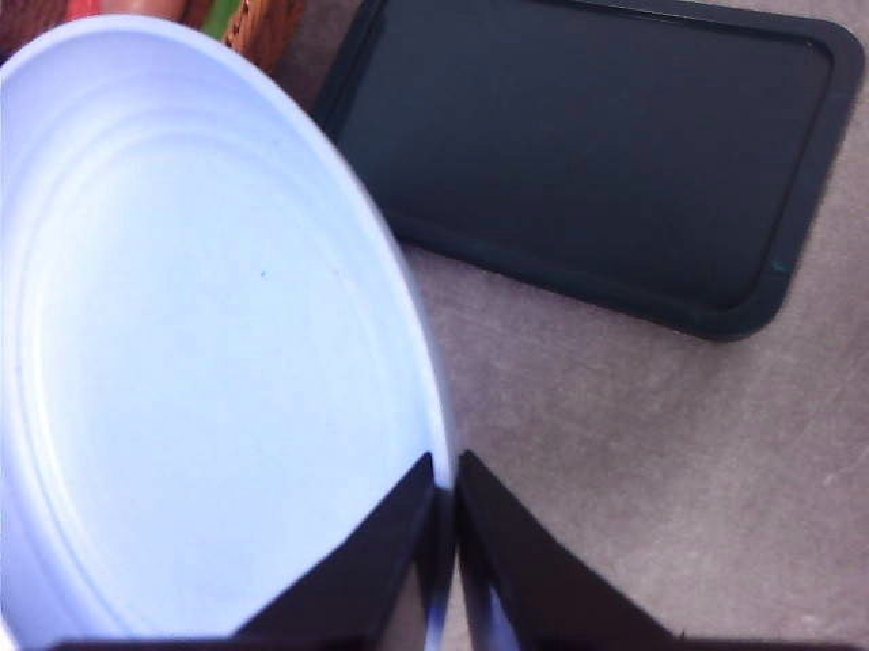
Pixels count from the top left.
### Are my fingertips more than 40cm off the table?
no

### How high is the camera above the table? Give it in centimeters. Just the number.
29.1

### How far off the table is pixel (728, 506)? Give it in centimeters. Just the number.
0.0

